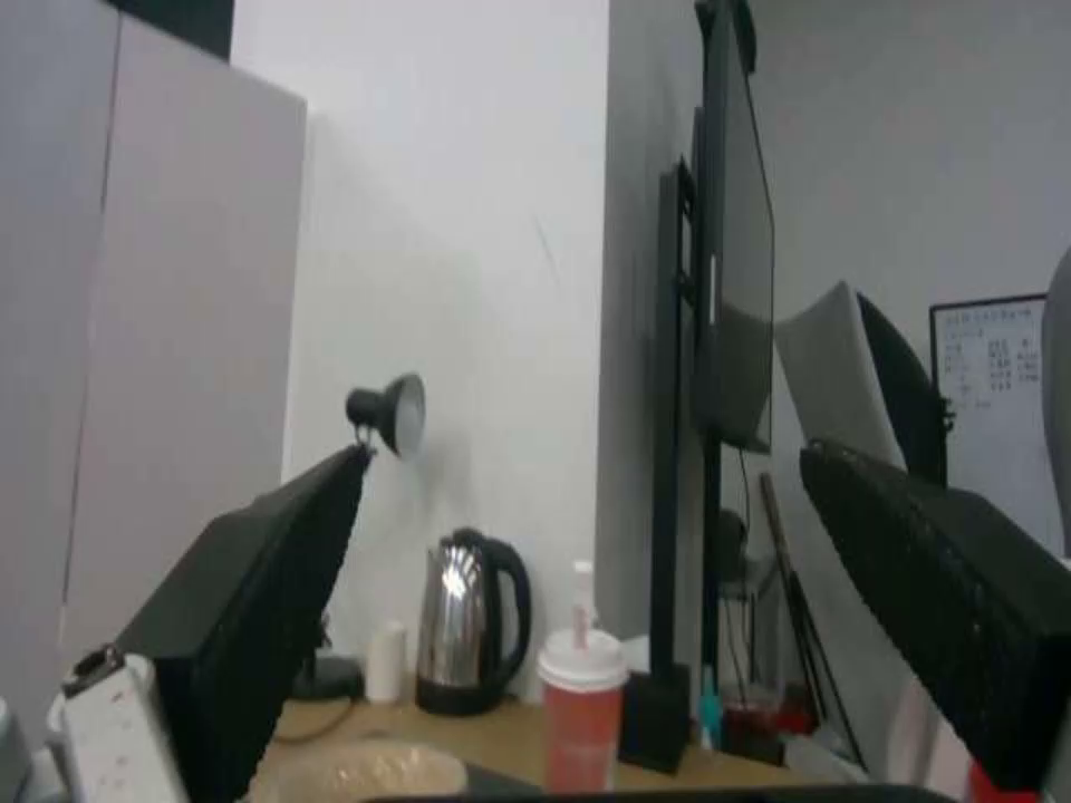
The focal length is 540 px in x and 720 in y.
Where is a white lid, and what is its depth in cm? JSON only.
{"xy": [578, 670], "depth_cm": 50.0}
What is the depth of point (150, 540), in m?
1.19
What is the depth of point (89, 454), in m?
1.12
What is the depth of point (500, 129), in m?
1.16
